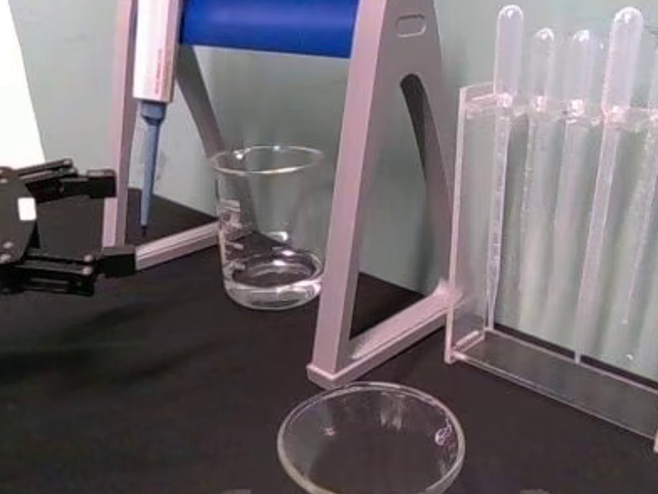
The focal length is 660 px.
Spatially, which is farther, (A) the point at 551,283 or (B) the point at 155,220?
(B) the point at 155,220

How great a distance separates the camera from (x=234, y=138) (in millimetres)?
716

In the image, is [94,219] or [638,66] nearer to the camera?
[638,66]

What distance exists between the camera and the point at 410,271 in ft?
1.88

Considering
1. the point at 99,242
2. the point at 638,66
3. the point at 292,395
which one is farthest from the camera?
the point at 99,242

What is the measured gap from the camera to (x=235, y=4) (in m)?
0.48

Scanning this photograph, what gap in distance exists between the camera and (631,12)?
325 mm

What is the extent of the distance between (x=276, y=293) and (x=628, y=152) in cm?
28.3

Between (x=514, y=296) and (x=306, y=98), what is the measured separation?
26.4 cm

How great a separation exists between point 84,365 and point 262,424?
15.3 centimetres

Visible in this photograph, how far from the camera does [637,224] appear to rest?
40.6 cm

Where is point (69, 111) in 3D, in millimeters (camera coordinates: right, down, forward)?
(-371, -192, 977)

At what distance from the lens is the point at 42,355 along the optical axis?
489mm

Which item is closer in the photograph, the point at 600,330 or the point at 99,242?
the point at 600,330

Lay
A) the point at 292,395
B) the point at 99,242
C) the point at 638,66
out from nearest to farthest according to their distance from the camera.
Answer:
the point at 638,66, the point at 292,395, the point at 99,242

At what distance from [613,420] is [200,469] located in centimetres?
24.6

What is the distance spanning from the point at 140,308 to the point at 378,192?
22.4 cm

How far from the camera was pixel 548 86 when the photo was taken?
376mm

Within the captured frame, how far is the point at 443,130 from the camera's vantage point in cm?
45.2

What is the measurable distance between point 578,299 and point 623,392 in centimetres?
7.3

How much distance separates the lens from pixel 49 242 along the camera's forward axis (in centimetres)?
71.4

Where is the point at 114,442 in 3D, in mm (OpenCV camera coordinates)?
(-127, 117, 390)

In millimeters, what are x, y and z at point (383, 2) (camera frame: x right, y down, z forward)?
(31, -137, 383)
